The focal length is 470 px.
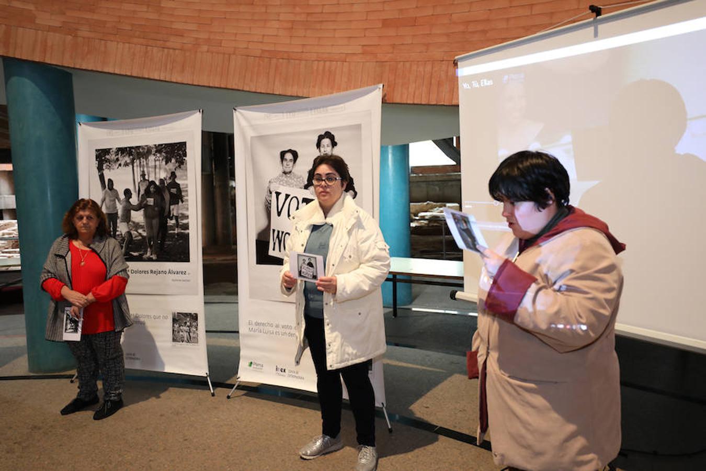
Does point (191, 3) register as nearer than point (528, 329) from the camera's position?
No

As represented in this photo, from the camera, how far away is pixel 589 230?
4.12ft

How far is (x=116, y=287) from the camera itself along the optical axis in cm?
315

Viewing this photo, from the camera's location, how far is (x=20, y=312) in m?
6.84

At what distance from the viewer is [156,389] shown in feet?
12.2

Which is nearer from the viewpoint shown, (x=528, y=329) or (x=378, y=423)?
(x=528, y=329)

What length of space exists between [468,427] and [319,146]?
2060 millimetres

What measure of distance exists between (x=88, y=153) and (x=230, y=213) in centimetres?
760

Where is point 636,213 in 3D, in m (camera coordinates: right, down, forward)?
(1.30, -0.10, 2.15)

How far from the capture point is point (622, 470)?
245 cm

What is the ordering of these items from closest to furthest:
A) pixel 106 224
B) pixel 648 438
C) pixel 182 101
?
pixel 648 438 < pixel 106 224 < pixel 182 101

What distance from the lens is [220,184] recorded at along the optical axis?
37.0 ft

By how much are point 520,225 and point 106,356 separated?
120 inches

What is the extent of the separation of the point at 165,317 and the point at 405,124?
2.96m

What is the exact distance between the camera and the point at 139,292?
3.76 m

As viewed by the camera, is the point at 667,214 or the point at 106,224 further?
the point at 106,224

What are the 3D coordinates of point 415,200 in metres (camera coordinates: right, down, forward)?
(1.35, -0.77, 10.18)

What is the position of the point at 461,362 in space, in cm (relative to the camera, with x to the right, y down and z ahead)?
(98, 115, 426)

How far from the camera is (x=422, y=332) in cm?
546

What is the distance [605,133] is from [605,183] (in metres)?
0.24

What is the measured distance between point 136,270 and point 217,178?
25.7ft

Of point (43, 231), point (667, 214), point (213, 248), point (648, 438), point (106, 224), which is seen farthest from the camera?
point (213, 248)

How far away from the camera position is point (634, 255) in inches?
85.7
